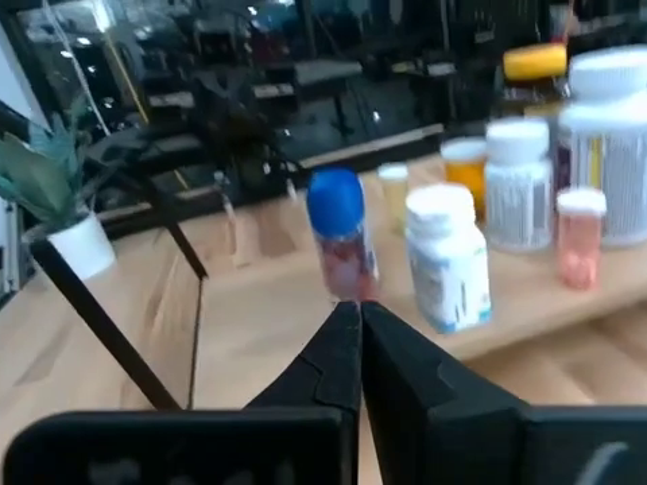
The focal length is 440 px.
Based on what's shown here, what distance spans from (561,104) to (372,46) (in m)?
2.944

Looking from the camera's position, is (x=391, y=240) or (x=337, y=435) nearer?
(x=337, y=435)

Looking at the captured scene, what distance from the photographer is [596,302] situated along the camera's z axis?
278 mm

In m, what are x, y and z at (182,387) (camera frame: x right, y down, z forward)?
(-0.115, 0.118, 0.355)

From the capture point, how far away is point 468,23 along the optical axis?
7.336 feet

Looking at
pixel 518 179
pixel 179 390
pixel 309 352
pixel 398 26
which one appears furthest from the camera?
pixel 398 26

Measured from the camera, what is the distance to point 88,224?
0.602 metres

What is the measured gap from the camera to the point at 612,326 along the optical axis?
1.034 feet

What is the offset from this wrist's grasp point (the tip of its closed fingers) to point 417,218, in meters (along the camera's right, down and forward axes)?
(0.044, -0.033, 0.148)

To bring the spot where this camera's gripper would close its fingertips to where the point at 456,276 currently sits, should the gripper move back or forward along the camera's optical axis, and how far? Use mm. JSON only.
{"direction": "forward", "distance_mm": 150}

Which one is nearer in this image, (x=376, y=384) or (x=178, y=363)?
(x=376, y=384)

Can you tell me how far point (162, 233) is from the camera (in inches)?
27.65

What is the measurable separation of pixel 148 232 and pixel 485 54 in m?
2.201

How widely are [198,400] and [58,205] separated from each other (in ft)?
1.406

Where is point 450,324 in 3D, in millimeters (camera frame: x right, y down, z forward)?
(80, 51, 274)

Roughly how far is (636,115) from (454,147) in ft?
0.480

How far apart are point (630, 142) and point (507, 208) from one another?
88mm

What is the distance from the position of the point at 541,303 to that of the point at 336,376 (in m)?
0.261

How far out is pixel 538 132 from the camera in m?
0.311

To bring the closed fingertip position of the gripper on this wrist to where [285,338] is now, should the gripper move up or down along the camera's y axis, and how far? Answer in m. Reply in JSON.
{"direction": "down", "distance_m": 0.050}

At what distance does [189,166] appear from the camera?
1.082 m

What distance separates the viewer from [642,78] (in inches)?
10.94

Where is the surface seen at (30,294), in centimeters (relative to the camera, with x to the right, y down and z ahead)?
(-39.6, 7.0, 58.6)

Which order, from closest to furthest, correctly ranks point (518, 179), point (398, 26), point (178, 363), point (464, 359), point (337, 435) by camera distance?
point (337, 435) → point (464, 359) → point (518, 179) → point (178, 363) → point (398, 26)

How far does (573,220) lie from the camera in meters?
0.271

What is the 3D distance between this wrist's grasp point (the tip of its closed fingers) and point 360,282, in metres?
0.202

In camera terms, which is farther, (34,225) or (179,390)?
(34,225)
